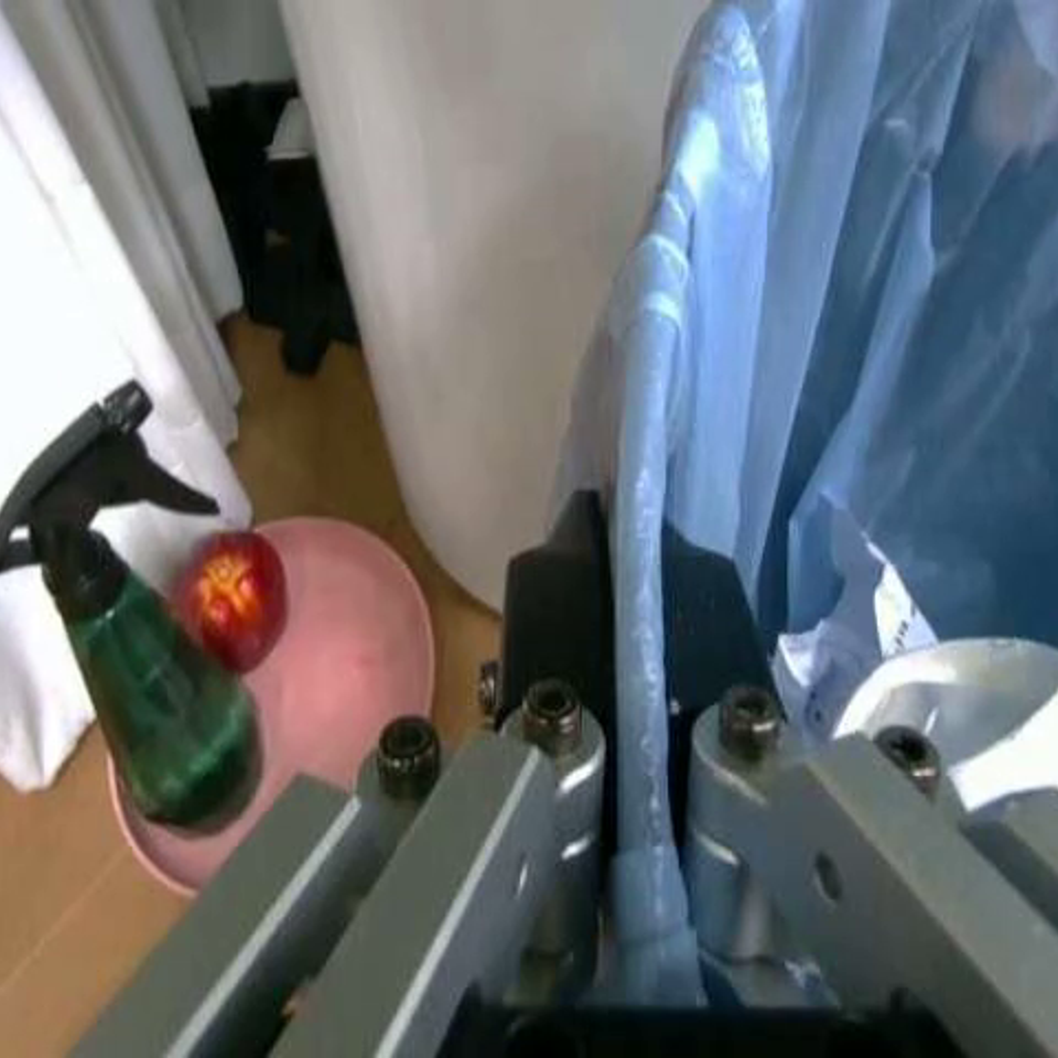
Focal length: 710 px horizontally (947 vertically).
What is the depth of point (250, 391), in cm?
61.6
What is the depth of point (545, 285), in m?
0.329
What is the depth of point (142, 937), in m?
0.419
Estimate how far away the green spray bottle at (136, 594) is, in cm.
38.3
